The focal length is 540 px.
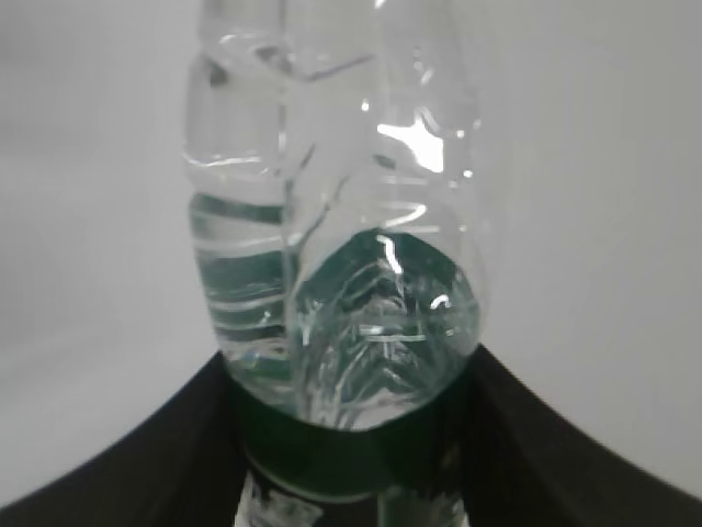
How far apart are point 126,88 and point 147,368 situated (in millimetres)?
162

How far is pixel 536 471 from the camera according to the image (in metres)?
0.070

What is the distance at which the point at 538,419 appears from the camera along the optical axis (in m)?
0.084

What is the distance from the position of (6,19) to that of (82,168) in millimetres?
72

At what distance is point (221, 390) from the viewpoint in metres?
0.094

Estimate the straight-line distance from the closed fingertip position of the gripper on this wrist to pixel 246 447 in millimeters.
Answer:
29

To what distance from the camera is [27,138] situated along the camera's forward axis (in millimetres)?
242

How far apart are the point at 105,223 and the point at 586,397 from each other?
0.940 feet

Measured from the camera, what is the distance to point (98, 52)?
0.276 metres

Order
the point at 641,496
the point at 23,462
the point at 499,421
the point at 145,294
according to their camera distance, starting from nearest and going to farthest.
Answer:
the point at 641,496 < the point at 499,421 < the point at 23,462 < the point at 145,294

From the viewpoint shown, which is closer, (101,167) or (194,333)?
(101,167)

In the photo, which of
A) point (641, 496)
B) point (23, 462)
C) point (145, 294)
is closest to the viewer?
point (641, 496)

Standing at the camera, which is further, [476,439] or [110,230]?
[110,230]

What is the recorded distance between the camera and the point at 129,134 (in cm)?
29.9

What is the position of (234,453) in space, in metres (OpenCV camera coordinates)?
(-0.022, 0.039, 0.100)

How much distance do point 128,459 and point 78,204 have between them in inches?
8.98

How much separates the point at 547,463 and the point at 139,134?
29.0cm

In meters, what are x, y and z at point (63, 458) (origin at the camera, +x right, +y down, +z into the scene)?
(-0.144, 0.107, 0.270)

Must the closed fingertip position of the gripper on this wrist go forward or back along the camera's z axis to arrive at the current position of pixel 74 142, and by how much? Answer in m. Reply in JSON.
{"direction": "forward", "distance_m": 0.144}

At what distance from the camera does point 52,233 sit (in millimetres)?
256

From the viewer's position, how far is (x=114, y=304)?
0.295 m

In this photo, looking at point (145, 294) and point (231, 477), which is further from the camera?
point (145, 294)

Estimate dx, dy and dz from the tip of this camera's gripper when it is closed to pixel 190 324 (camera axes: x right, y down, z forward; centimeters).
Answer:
(-10.8, 2.9, 24.0)

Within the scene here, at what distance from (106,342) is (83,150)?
0.334 feet

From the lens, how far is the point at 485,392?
0.092 metres

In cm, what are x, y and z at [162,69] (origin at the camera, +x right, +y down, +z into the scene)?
(-11.3, -10.3, 32.1)

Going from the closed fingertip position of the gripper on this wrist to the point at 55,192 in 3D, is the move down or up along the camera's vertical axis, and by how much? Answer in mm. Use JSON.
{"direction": "up", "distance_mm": 50}
